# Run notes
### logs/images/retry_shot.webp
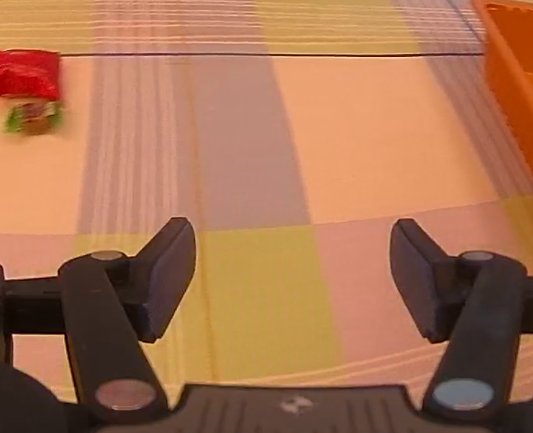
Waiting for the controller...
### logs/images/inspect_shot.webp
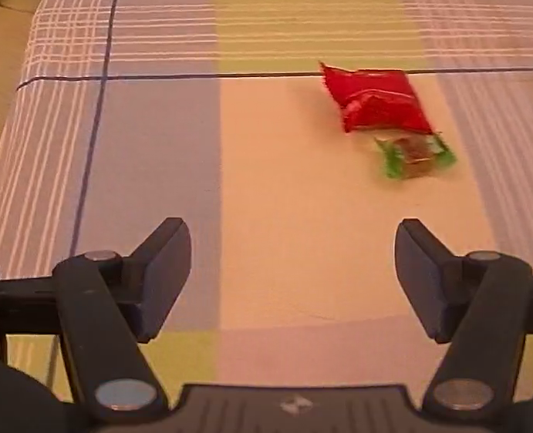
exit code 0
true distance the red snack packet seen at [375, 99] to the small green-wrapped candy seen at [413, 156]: 4.0 centimetres
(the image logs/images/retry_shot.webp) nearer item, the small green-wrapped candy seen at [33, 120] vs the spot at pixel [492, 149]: the small green-wrapped candy seen at [33, 120]
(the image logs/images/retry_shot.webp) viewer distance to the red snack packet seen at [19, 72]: 38.2 centimetres
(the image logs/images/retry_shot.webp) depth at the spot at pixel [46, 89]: 39.3 centimetres
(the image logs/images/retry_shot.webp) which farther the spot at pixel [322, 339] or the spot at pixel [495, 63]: the spot at pixel [495, 63]
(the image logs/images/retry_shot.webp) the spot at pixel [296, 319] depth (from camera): 33.0 centimetres
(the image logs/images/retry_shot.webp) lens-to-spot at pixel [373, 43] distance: 50.6 centimetres
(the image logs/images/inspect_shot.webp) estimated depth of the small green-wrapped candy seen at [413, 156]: 31.4 centimetres
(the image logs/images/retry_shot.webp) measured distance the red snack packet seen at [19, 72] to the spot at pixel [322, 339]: 27.7 centimetres
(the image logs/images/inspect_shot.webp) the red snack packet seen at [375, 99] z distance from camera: 32.3 centimetres
